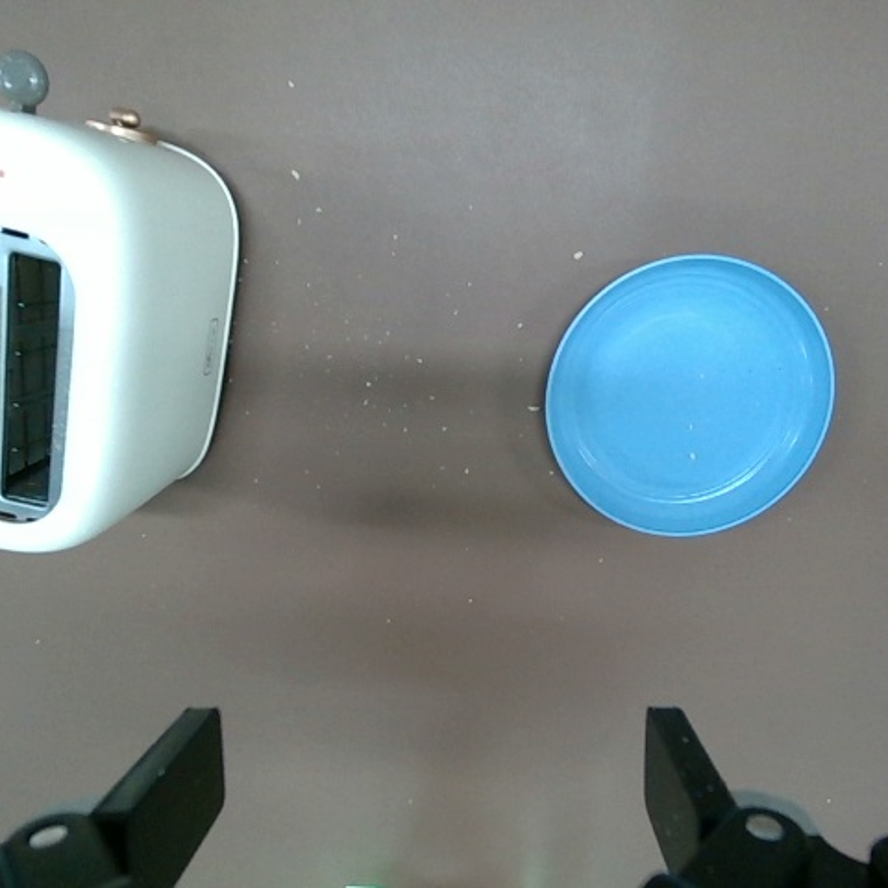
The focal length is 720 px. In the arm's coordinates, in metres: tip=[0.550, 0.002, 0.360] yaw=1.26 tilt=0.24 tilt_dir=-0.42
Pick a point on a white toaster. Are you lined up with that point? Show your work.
White toaster: at (124, 278)
Where the gripper would land: (479, 375)
Gap right in the image: about -0.166 m
Gap up in the image: about 0.084 m
Image right, in the arm's axes = (cos(yaw), sin(yaw)) = (cos(1.26), sin(1.26)) = (0.306, 0.952)
Image up, in the arm's axes = (-sin(yaw), cos(yaw)) = (-0.952, 0.306)
Move = gap right * image right + gap up * image up = -0.166 * (0.306, 0.952) + 0.084 * (-0.952, 0.306) = (-0.131, -0.132) m
New position = tip + move = (0.550, 0.002) + (-0.131, -0.132) = (0.419, -0.130) m
Distance to move = sqrt((-0.131)^2 + (-0.132)^2) = 0.186 m
Lined up (within 0.02 m)? 0.186 >= 0.02, so no
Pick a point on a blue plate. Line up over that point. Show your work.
Blue plate: at (689, 393)
Where the gripper would land: (479, 375)
Gap right in the image: about 0.149 m
Gap up in the image: about -0.013 m
Image right, in the arm's axes = (cos(yaw), sin(yaw)) = (cos(1.26), sin(1.26)) = (0.306, 0.952)
Image up, in the arm's axes = (-sin(yaw), cos(yaw)) = (-0.952, 0.306)
Move = gap right * image right + gap up * image up = 0.149 * (0.306, 0.952) + (-0.013) * (-0.952, 0.306) = (0.058, 0.138) m
New position = tip + move = (0.550, 0.002) + (0.058, 0.138) = (0.608, 0.140) m
Distance to move = sqrt(0.058^2 + 0.138^2) = 0.150 m
Lined up before moving (within 0.02 m)? 0.150 >= 0.02, so no
